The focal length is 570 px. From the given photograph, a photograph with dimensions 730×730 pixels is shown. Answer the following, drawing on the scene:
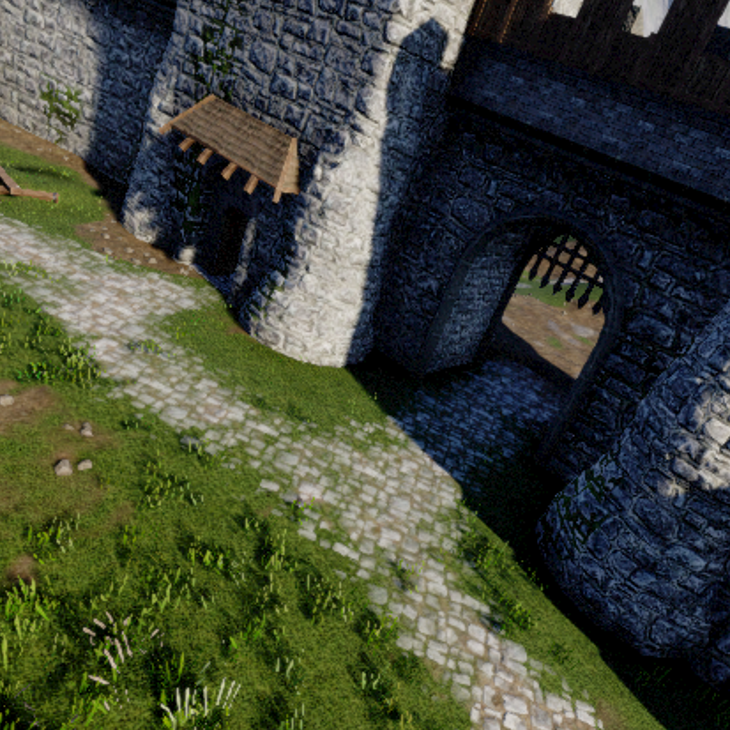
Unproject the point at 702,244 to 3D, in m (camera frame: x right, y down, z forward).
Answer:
(8.05, -2.85, 12.87)

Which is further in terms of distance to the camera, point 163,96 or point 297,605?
point 163,96

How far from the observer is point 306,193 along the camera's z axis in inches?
642

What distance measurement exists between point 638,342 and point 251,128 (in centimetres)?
1288

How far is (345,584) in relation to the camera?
10439 mm

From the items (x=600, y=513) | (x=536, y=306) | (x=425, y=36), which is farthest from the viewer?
(x=536, y=306)

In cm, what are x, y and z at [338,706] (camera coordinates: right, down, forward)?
(-36, 504, 840)

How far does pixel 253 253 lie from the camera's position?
1869 centimetres

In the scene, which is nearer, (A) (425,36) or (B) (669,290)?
(B) (669,290)

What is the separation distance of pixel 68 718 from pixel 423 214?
1525 cm

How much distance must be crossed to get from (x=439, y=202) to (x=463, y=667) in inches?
514

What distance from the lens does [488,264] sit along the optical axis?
1854 cm

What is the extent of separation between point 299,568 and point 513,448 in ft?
29.0

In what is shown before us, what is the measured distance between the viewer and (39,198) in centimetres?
2165

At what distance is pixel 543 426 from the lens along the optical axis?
62.8ft

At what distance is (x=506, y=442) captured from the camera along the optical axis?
56.5 ft

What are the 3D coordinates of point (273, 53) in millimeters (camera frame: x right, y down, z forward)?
(-2640, -9140, 16892)

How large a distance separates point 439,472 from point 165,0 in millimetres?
20285

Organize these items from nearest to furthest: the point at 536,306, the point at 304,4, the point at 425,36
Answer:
the point at 425,36 < the point at 304,4 < the point at 536,306

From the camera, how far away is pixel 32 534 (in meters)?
9.45

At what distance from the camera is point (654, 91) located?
12.6 m

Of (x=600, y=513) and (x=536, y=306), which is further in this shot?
(x=536, y=306)

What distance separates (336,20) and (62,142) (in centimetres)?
1742
